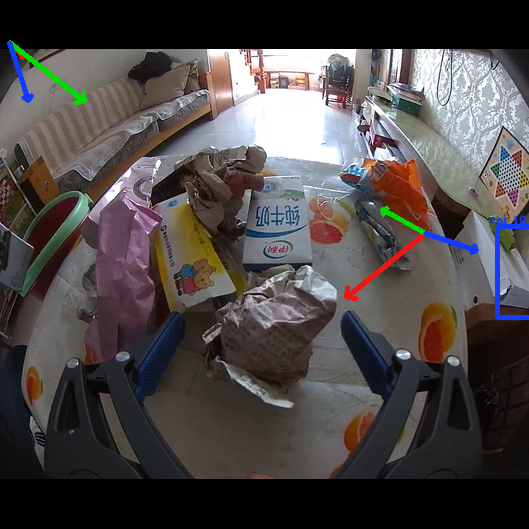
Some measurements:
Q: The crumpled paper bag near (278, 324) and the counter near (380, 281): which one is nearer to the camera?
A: the crumpled paper bag
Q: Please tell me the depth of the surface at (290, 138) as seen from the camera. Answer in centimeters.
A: roughly 138.9 centimeters
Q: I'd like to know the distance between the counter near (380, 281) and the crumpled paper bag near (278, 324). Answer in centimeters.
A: roughly 13.2 centimeters
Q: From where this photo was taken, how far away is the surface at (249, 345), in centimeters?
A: roughly 8.6 centimeters
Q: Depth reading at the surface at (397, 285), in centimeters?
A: roughly 16.0 centimeters
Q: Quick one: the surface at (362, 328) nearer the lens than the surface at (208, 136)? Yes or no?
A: yes
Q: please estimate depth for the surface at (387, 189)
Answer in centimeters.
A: roughly 19.2 centimeters
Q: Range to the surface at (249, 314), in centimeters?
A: roughly 8.8 centimeters
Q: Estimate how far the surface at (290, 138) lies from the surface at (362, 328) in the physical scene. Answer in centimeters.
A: roughly 162.8 centimeters
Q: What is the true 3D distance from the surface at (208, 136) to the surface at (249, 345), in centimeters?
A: roughly 183.5 centimeters
